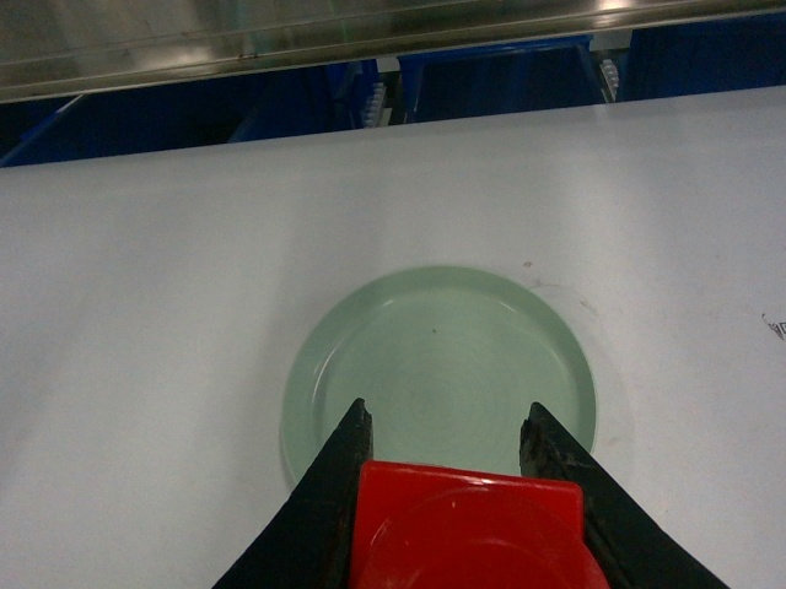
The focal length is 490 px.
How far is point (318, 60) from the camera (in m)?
0.40
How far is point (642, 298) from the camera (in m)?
0.32
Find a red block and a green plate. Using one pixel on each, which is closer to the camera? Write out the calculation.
Red block: at (467, 529), depth ≈ 6.1 cm
Green plate: at (442, 356), depth ≈ 32.1 cm
Comparison: 6.1 < 32.1
Closer: red block
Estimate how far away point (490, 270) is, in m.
0.35
